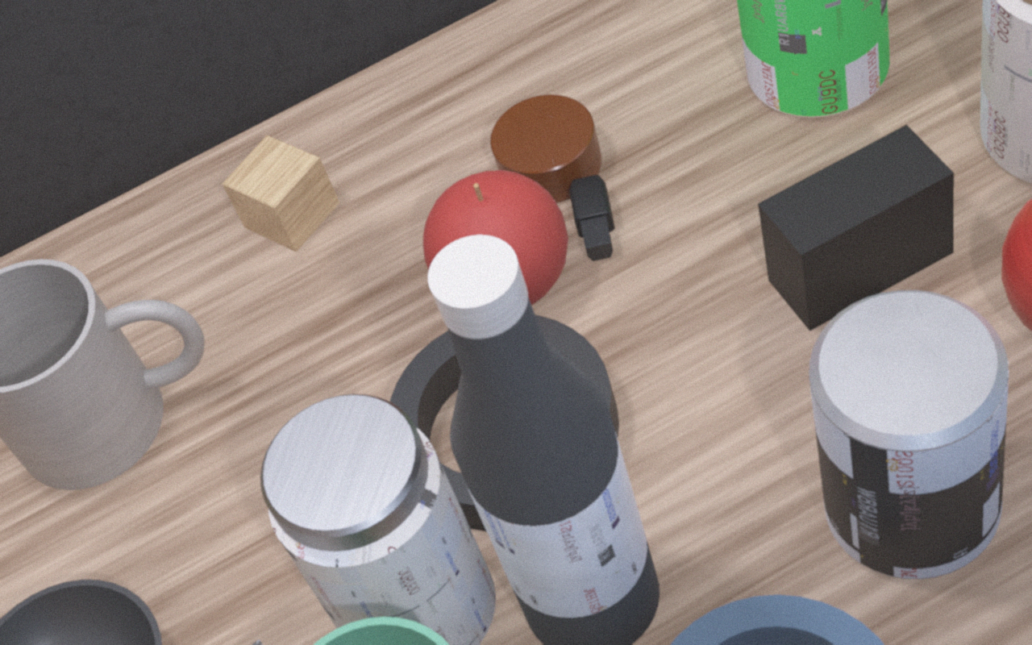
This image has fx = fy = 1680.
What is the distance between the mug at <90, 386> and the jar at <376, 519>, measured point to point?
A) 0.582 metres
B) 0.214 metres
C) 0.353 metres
B
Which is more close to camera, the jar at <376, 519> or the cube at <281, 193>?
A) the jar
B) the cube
A
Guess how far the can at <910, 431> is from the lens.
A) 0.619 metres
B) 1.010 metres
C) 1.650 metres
A
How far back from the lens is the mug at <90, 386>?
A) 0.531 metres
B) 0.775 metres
B
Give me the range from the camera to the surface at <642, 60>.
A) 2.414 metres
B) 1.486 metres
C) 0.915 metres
C
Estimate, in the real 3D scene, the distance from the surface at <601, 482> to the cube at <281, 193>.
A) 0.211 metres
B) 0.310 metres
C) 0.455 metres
B
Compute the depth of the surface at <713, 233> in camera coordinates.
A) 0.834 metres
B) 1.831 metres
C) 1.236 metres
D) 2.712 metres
A
